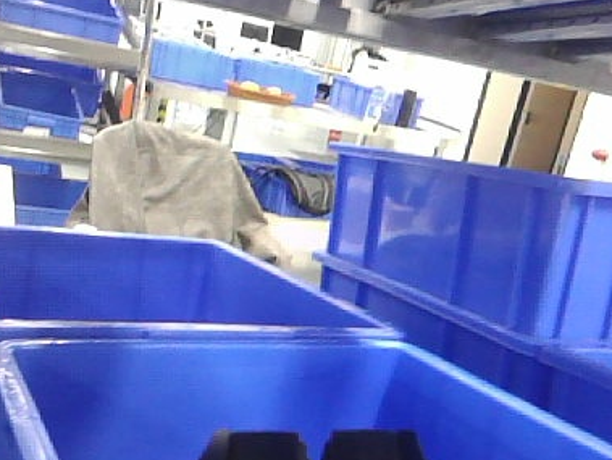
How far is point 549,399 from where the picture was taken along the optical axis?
2.461 feet

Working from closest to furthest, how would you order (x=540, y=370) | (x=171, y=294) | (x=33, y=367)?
(x=33, y=367)
(x=540, y=370)
(x=171, y=294)

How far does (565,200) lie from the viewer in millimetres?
774

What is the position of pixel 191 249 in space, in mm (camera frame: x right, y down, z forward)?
(-141, 24, 980)

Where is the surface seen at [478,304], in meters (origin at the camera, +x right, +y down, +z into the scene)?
(0.191, 0.082, 0.880)

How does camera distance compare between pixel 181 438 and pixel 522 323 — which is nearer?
pixel 181 438

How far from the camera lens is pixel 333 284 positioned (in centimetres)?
114.4

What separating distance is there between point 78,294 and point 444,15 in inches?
22.73

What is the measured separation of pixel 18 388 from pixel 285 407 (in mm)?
240

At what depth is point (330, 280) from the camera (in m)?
1.150

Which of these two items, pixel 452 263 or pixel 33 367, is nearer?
pixel 33 367

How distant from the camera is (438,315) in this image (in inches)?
35.92

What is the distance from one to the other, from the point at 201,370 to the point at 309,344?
0.295 ft

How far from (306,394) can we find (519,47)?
2.337 feet

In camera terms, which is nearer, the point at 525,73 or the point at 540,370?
the point at 540,370

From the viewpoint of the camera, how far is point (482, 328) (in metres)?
0.835

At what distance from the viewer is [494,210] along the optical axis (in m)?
0.864

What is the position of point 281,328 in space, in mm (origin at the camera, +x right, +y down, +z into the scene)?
(-19, 78, 626)

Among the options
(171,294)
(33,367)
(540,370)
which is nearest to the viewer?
(33,367)

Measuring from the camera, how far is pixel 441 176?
3.145 feet

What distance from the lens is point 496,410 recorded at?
55.1cm

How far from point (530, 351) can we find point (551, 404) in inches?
2.13

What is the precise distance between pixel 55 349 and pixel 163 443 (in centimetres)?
11.5
